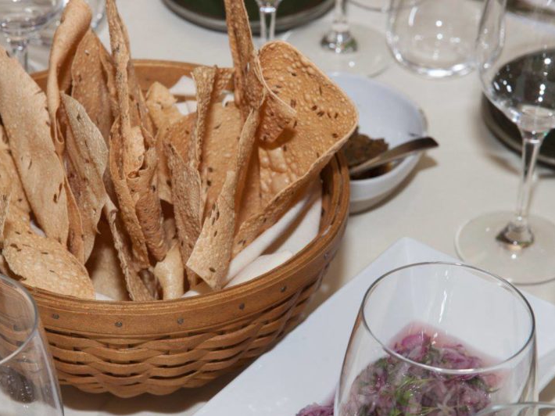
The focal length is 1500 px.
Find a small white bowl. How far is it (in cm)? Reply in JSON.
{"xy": [384, 126], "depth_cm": 108.0}
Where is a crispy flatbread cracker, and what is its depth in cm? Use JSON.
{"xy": [306, 133], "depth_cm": 89.5}
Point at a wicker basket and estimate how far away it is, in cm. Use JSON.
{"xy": [162, 327], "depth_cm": 79.9}
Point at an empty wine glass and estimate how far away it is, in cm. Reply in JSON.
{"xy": [425, 368], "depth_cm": 67.3}
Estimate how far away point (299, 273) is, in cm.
82.6
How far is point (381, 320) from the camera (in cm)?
73.8
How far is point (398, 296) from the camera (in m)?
0.75
